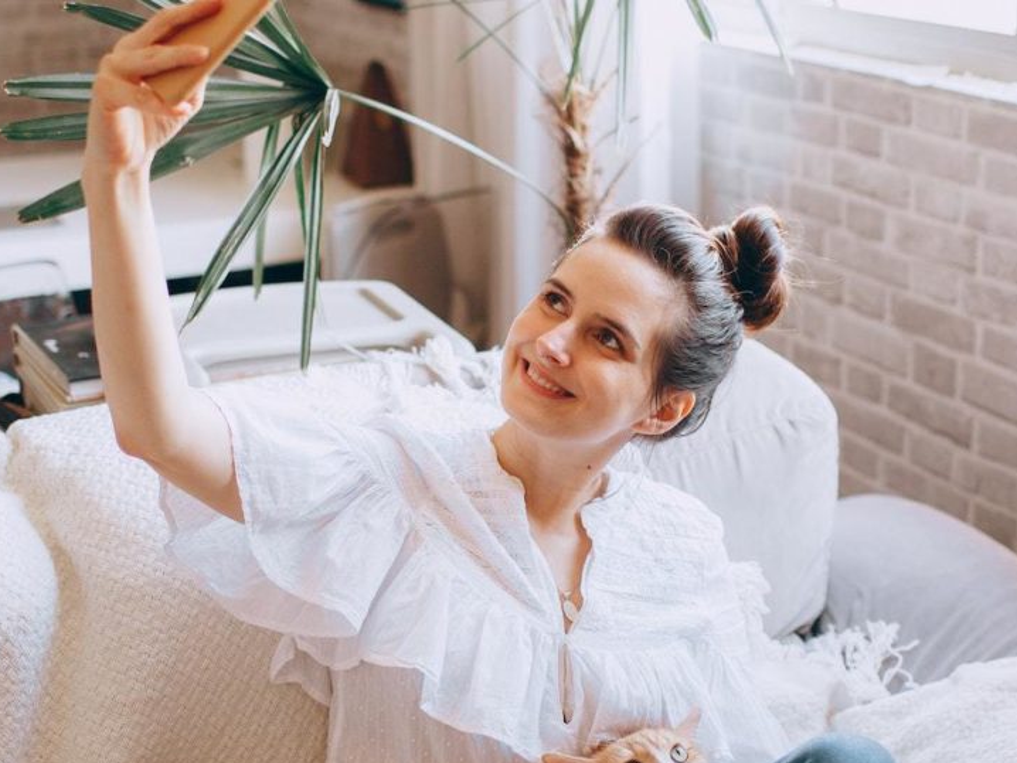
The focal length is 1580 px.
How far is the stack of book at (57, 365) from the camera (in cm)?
225.6
